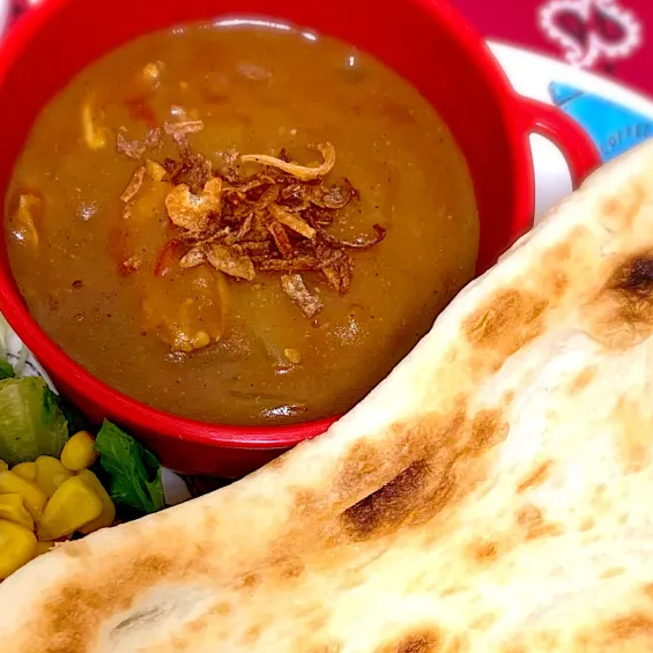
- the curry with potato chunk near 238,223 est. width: 7.8 cm
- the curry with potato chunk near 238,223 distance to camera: 24.1 cm
